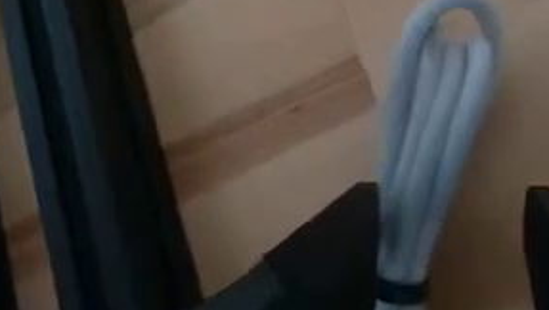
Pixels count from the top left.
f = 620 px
Which of the black frame rail at (58, 127) or point (381, 48) is the shorter distance from the camera? point (381, 48)
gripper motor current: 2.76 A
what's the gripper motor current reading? The gripper motor current is 2.76 A.
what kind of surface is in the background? Light brown wood-look surface
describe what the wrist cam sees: A bundled pale cable held with a dark band sits at the right, with a long black rail-like part on the left and dark angular parts along the lower edge, over a wood-look surface.
Depth of point (477, 4) from the viewer? Roughly is fine. 11 centimeters
Give me the range from the camera to point (12, 182). Roughly is fine. 18 centimeters
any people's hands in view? No, none visible
